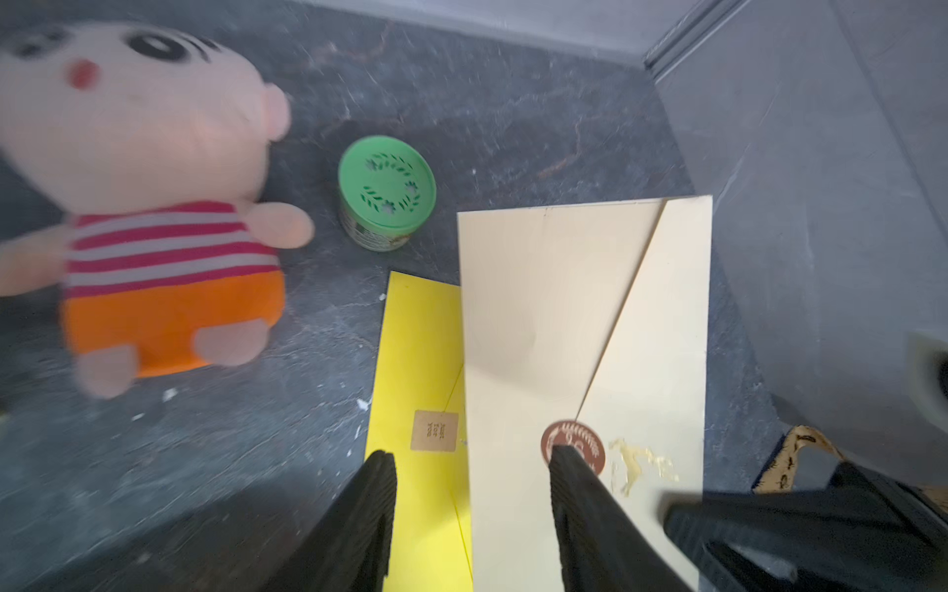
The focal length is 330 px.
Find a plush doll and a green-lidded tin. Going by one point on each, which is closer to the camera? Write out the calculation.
Plush doll: pixel (153, 205), depth ≈ 16.3 cm
Green-lidded tin: pixel (387, 189), depth ≈ 23.7 cm
Compare the depths: 16.3 < 23.7
Answer: plush doll
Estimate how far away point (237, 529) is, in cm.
19.7
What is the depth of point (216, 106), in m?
0.18
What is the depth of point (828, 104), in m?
0.40
